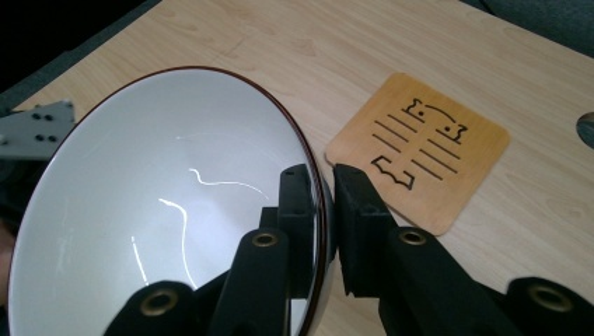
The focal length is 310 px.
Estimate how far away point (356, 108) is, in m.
0.343
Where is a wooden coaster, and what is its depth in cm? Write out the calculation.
Pixel: (426, 147)
Edges: (361, 108), (476, 188)
Span in the image = sqrt((476 - 361)^2 + (188 - 108)^2) = 140 px
Real span ≈ 14.0 cm
Distance = focal length * real span / span in the image = 310 * 14.0 / 140 = 31.0 cm
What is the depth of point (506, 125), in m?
0.318
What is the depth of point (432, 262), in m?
0.061
